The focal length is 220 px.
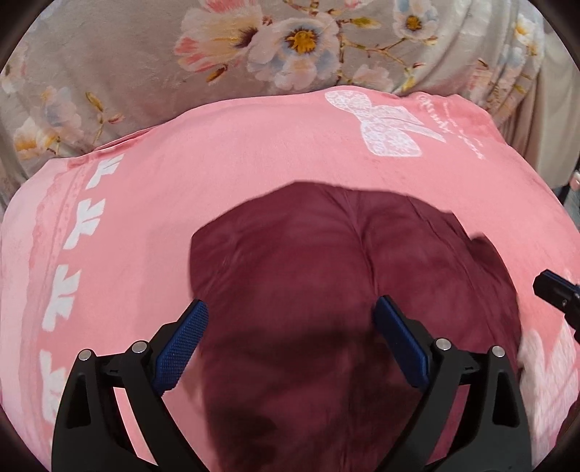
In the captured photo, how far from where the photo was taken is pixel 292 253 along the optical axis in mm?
143

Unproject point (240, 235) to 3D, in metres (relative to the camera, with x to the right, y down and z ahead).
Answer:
(-0.037, 0.001, 0.165)

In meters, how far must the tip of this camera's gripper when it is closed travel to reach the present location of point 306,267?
0.02

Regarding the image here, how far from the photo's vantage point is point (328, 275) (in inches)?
5.18

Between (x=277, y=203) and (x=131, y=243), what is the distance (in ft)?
0.73

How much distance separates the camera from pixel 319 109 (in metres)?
0.41

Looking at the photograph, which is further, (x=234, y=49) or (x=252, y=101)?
(x=252, y=101)

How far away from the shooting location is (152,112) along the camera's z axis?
36.9 cm

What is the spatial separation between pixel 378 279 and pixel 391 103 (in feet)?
1.72

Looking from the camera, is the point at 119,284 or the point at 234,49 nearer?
the point at 119,284

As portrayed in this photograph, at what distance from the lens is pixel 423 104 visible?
44.7 cm

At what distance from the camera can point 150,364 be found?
0.06 metres

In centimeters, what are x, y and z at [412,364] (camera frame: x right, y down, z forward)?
(4.8, 5.1, 6.8)

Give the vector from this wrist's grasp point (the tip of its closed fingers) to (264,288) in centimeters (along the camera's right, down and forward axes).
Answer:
(-1.6, -0.2, 0.1)

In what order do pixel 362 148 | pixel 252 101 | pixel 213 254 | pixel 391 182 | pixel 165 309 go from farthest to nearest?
pixel 252 101 > pixel 362 148 > pixel 391 182 > pixel 165 309 > pixel 213 254

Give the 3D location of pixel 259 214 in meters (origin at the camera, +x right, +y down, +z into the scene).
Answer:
(-0.024, -0.016, 0.172)

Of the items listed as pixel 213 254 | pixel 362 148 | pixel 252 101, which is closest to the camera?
pixel 213 254

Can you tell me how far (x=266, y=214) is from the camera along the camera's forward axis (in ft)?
0.56

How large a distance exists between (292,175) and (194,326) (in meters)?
0.23

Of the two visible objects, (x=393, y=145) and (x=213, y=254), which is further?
(x=393, y=145)

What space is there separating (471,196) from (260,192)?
318 millimetres

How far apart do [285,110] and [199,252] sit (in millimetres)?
349

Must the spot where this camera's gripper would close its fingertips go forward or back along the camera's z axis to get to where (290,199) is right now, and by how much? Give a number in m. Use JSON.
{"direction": "forward", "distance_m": 0.044}

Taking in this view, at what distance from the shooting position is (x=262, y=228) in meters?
0.16

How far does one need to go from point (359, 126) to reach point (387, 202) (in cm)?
26.2

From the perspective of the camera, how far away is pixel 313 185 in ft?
0.60

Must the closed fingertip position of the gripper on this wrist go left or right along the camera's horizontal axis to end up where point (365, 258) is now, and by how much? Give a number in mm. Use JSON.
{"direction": "right", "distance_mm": 51}
